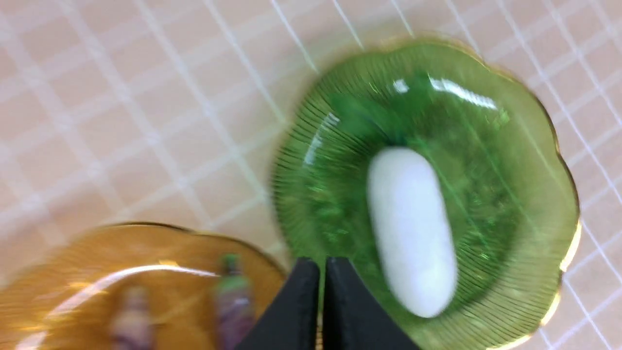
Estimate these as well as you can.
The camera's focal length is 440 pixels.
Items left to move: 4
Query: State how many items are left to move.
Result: There are 4 items left to move.
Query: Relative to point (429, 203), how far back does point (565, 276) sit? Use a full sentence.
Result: The difference in camera distance, point (565, 276) minus point (429, 203), is 8.1 centimetres.
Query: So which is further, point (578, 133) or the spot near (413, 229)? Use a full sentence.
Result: Between point (578, 133) and the spot near (413, 229), the more distant from the lens is point (578, 133).
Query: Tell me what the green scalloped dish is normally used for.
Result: Serving or holding food
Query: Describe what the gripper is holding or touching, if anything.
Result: The gripper doesn't appear to be holding anything.
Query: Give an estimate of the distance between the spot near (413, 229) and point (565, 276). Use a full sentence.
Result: distance from the spot near (413, 229) to point (565, 276) is roughly 17.9 centimetres
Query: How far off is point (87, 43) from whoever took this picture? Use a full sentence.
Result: By my estimate, point (87, 43) is 30.8 centimetres from the camera.
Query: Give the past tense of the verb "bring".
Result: Brought
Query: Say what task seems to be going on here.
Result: Moving items between plates
